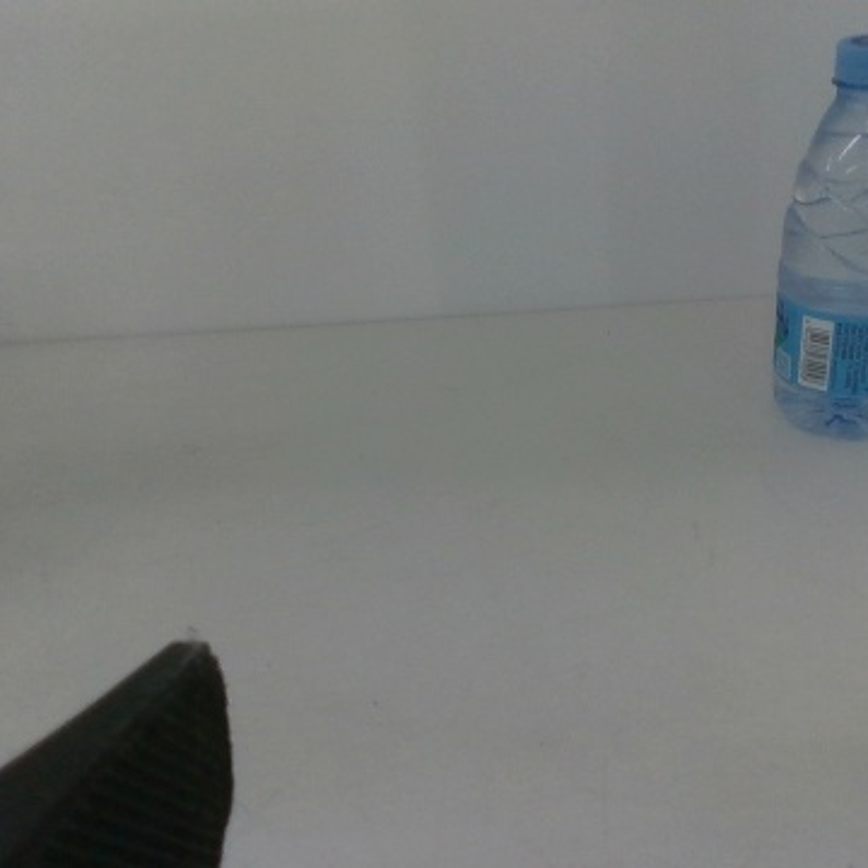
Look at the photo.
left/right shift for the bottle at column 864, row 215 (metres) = 0.14 to the right
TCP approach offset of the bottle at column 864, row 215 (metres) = 0.34
